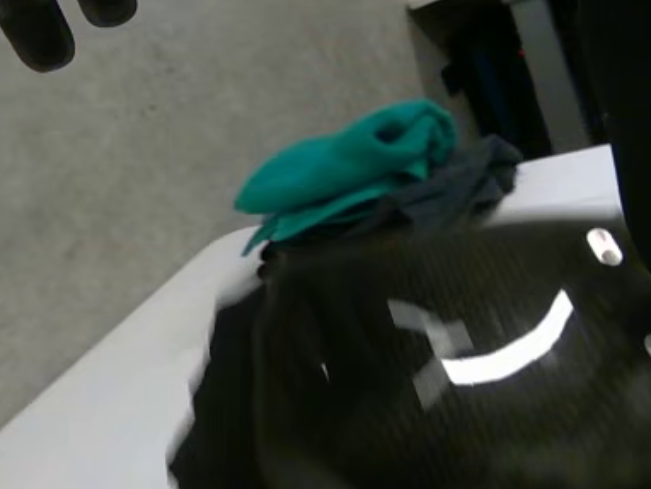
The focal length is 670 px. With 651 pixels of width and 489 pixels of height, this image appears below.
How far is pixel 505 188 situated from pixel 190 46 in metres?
0.564

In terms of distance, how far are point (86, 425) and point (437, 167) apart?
39.9cm

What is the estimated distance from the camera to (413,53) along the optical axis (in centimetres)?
167.9

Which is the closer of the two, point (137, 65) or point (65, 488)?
point (65, 488)

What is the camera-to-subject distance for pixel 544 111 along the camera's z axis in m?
1.757

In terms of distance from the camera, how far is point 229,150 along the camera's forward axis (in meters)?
1.042

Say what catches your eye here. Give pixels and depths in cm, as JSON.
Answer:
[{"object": "green cloth", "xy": [350, 169], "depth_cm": 59.3}]

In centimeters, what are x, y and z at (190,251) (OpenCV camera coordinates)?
(-19.1, 0.9, 94.0)

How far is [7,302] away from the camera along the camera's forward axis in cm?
70.6

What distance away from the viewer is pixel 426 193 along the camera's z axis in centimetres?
56.4

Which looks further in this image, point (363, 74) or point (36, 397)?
point (363, 74)

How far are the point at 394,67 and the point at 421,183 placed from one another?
41.81 inches

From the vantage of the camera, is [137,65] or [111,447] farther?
[137,65]

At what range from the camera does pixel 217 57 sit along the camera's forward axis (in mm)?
1051

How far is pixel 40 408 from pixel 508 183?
20.93 inches

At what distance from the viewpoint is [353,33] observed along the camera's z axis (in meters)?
1.429

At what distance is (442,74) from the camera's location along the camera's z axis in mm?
1814

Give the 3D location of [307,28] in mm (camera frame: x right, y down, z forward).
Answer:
(-35, -421, 1283)
